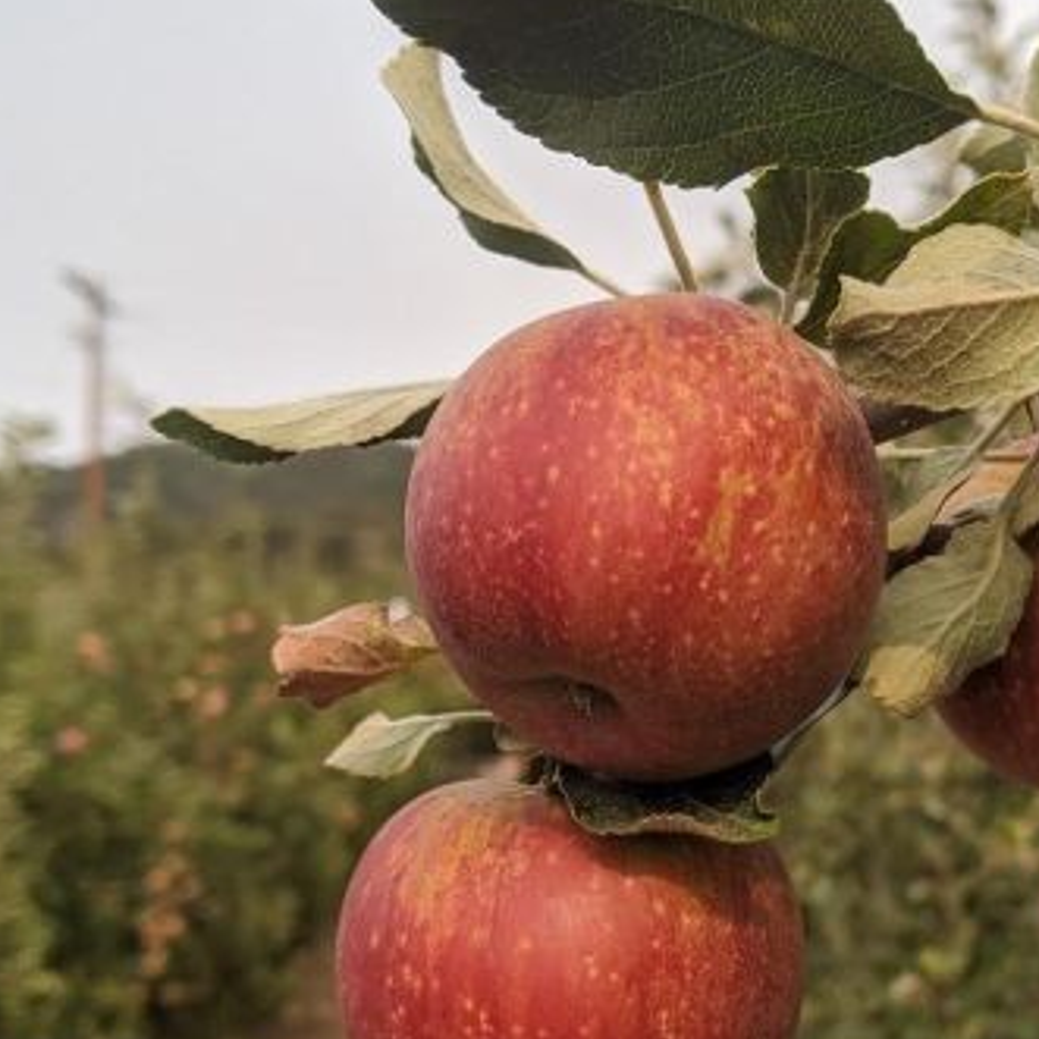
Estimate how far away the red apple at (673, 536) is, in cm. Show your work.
Edge pixels: (646, 294), (643, 780)
True size ≈ 6.7 cm
Size in pixels = √((646 - 643)² + (780 - 294)²) = 486 px
Focal length ≈ 1850 px
Depth = focal length · true size / size in pixels = 1850 · 6.7 / 486 = 25.5 cm
